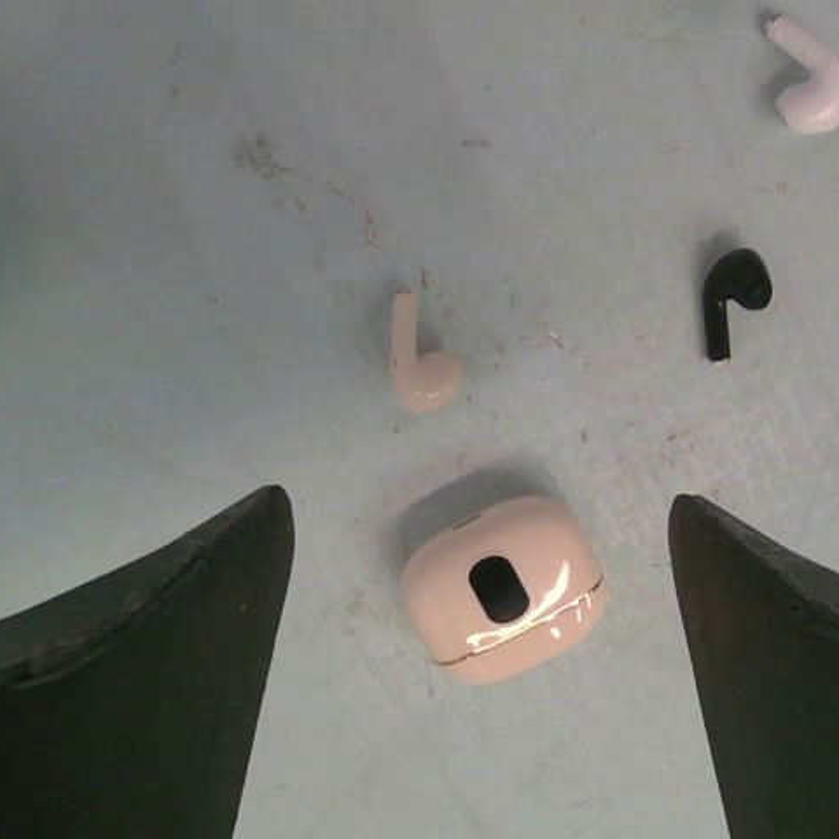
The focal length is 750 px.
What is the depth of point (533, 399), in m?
0.211
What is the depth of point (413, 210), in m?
0.197
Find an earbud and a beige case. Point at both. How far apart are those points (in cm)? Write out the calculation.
Earbud: at (427, 376), depth ~ 19.5 cm
Beige case: at (525, 532), depth ~ 19.8 cm
Difference across the image ~ 4.8 cm
Depth difference = 19.8 - 19.5 = 0.3 cm
Straight-line distance = sqrt(difference across the image**2 + depth difference**2) = sqrt(4.8**2 + 0.3**2) = 4.8 cm
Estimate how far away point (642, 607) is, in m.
0.229
